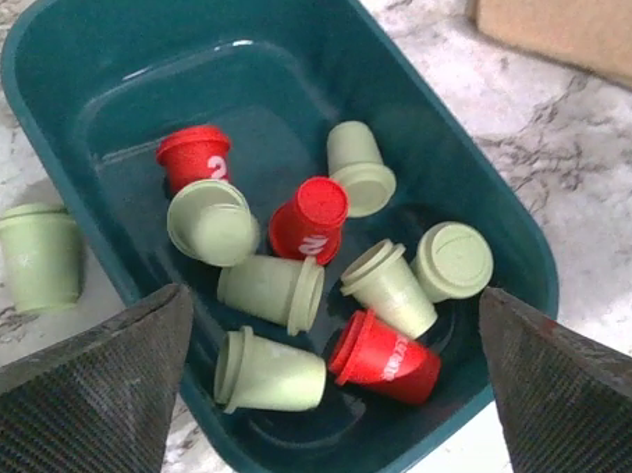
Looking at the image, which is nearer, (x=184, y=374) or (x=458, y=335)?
(x=184, y=374)

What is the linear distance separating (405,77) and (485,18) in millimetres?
129

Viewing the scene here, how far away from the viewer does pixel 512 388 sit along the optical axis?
0.118m

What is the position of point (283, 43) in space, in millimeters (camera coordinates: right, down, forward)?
(-19, -112, 318)

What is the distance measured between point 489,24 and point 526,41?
27mm

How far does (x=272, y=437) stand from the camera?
0.244 meters

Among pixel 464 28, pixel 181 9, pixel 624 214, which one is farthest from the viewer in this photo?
pixel 464 28

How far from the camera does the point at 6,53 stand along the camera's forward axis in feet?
0.731

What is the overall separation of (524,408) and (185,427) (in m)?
0.174

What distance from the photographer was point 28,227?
231 mm

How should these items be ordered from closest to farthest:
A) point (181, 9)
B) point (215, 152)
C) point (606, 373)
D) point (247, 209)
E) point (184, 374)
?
point (606, 373) < point (184, 374) < point (247, 209) < point (215, 152) < point (181, 9)

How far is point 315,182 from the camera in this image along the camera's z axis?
250mm

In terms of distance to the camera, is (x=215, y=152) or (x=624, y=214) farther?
(x=624, y=214)

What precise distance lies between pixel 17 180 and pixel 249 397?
0.158 m

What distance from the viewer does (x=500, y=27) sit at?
13.66 inches

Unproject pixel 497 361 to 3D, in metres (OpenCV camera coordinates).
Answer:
(0.044, 0.030, 0.131)

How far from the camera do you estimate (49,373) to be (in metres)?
0.089

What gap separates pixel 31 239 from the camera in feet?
0.759

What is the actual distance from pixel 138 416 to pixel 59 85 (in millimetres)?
200

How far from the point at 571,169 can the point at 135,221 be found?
0.263 metres

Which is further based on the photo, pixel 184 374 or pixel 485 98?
pixel 485 98

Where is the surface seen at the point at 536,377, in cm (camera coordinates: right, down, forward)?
(4.2, 2.7, 10.2)

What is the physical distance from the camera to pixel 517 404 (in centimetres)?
11.5
